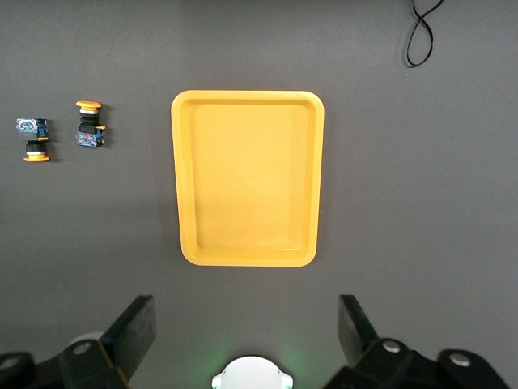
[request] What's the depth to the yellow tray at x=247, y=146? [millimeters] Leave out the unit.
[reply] 585
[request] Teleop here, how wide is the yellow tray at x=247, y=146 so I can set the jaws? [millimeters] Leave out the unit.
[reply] 266
